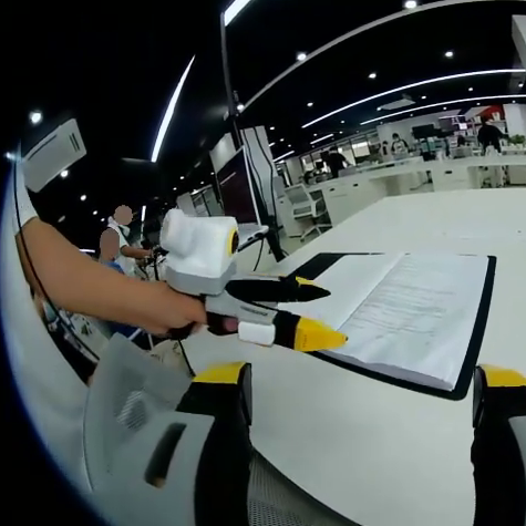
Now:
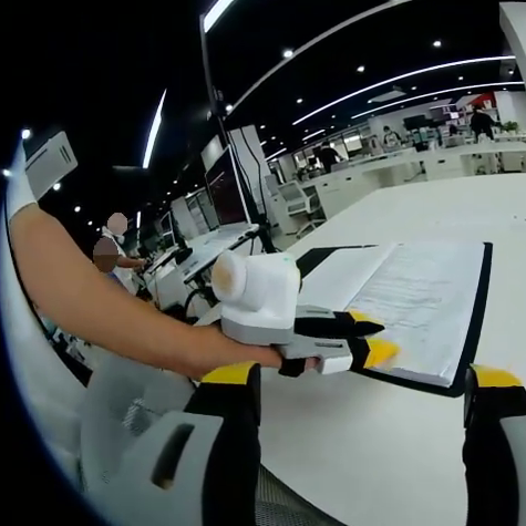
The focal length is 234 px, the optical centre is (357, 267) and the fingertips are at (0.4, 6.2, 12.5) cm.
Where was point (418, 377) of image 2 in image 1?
[422, 380]
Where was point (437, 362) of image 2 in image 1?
[441, 367]
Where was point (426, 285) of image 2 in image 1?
[432, 294]
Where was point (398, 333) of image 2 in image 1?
[403, 338]
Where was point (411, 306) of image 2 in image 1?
[416, 312]
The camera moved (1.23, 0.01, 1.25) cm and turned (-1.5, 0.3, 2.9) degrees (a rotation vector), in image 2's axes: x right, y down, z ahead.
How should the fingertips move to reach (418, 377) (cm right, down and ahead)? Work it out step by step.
Match in image 1: (422, 380)
Lens distortion: too large to triangulate
Depth by eye: about 21.5 cm
Right of the camera: about 6.2 cm
Down from the camera: about 11.2 cm
From the fingertips = (right, down, depth) - fingertips = (6.2, 11.2, 21.5) - (0.4, 6.2, 12.5) = (5.8, 5.0, 9.0) cm
Would the fingertips close on that exact spot? no
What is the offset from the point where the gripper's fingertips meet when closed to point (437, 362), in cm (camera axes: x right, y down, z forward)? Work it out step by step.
Match in image 1: (441, 367)
Lens distortion: too large to triangulate
Depth by eye: about 21.5 cm
Right of the camera: about 8.2 cm
Down from the camera: about 9.7 cm
From the fingertips = (right, down, depth) - fingertips = (8.2, 9.7, 21.5) - (0.4, 6.2, 12.5) = (7.8, 3.5, 9.0) cm
Would the fingertips close on that exact spot? no
